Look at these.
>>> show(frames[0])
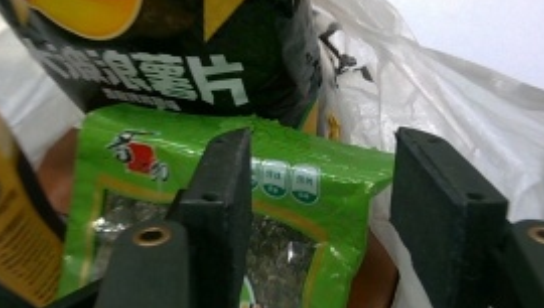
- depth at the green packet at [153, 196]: 14.7 cm
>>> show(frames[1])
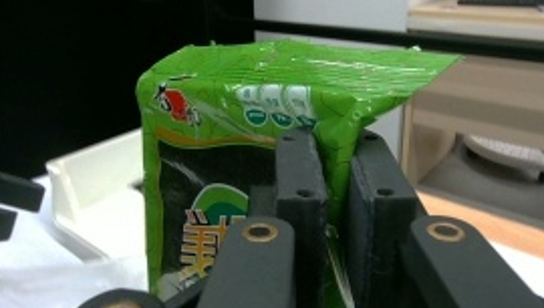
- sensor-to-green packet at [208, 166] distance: 14.2 cm
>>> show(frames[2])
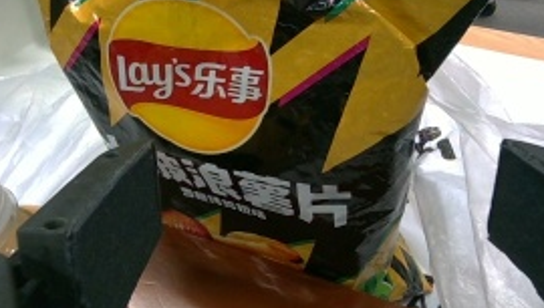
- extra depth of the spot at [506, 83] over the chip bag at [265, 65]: 25.2 cm
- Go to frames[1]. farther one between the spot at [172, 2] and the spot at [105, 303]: the spot at [172, 2]
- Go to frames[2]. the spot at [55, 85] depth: 43.1 cm
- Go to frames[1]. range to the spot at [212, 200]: 14.5 cm
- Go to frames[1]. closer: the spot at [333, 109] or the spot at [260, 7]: the spot at [333, 109]
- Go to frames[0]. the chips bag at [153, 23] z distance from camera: 14.8 cm
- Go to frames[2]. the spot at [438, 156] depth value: 17.3 cm
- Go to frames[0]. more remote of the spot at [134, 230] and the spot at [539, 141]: the spot at [539, 141]
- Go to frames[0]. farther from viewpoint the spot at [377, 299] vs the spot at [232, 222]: the spot at [377, 299]
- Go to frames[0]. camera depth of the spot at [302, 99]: 17.2 cm
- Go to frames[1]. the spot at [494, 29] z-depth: 129.6 cm
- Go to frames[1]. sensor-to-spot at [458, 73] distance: 147.5 cm
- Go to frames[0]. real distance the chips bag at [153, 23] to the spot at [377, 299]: 12.3 cm
